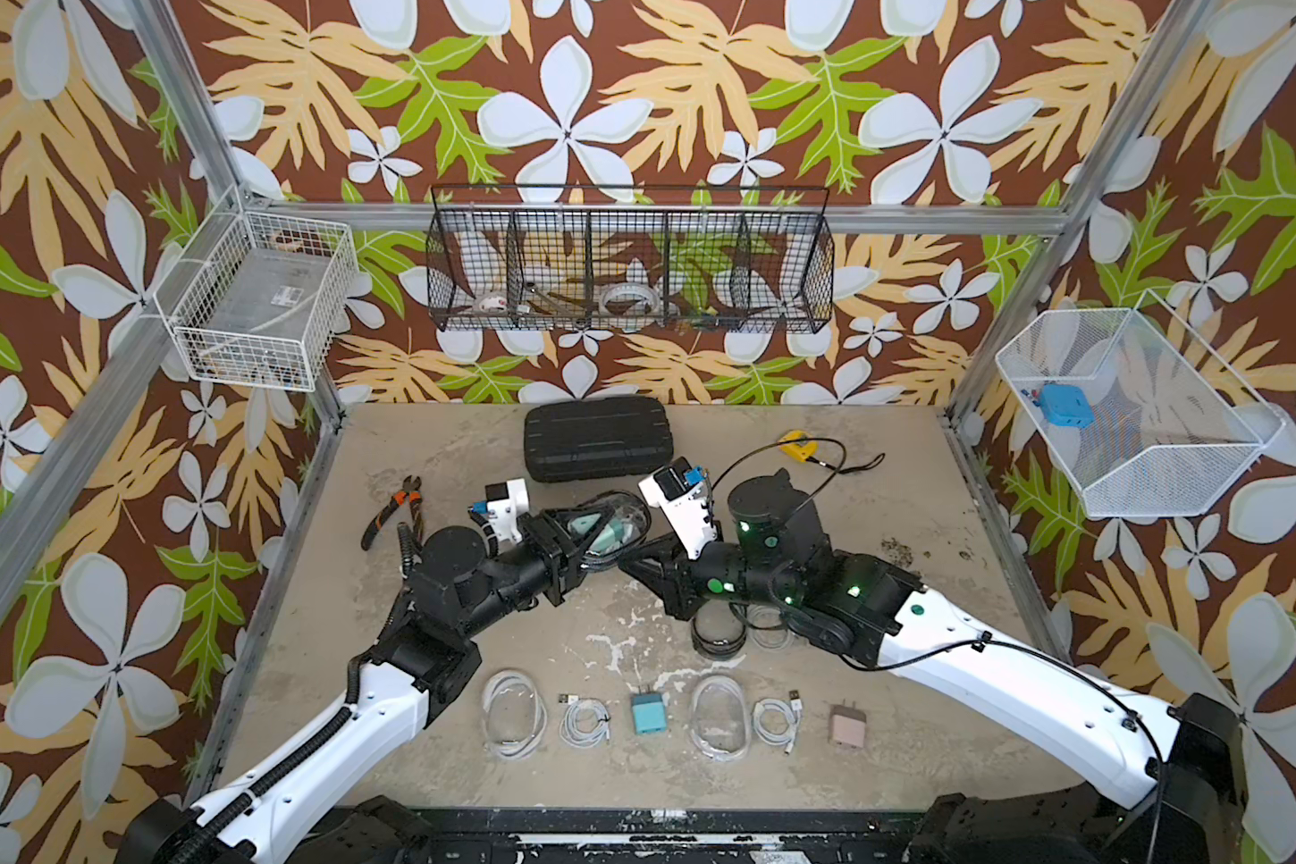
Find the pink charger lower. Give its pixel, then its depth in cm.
(848, 723), 85.5 cm
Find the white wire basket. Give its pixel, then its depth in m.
(262, 300), 0.870 m
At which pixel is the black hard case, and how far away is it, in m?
(563, 440), 1.117 m
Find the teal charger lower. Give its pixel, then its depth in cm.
(649, 710), 86.4 cm
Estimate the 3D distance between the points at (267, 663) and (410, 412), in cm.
51.5
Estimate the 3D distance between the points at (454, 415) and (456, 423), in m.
0.03
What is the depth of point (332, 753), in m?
0.49
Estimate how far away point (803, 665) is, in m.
0.92
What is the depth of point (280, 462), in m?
1.10
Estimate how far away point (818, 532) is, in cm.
55.7
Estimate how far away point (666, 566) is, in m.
0.62
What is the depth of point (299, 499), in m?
1.16
